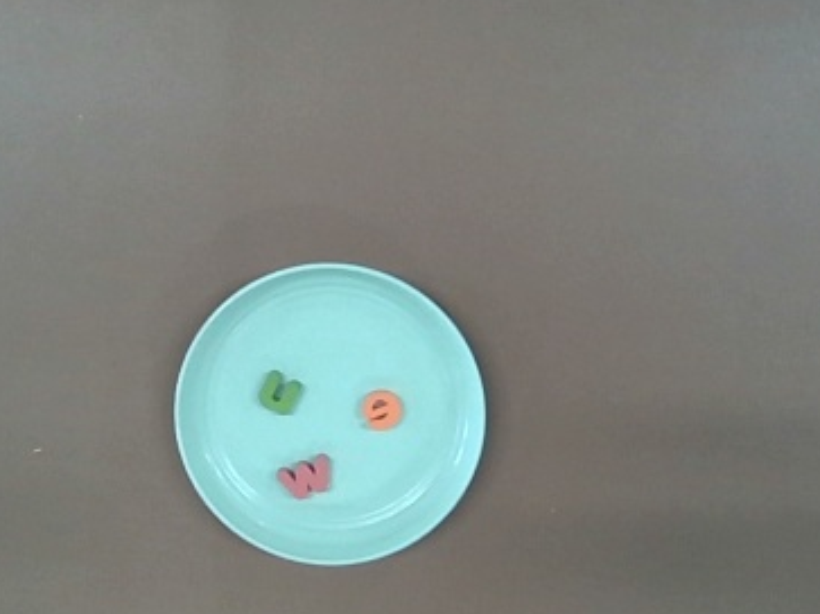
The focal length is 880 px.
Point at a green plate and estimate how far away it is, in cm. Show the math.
Location: (421, 490)
Opposite edges: (175, 414), (484, 414)
Size in the image = 484 - 175 = 309 px
Real size ≈ 19.8 cm
Distance from the camera = focal length × real size / size in the image = 880 × 19.8 / 309 = 56.4 cm
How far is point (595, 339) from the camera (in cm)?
56.5
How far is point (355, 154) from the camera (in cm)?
55.0
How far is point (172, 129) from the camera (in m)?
0.552
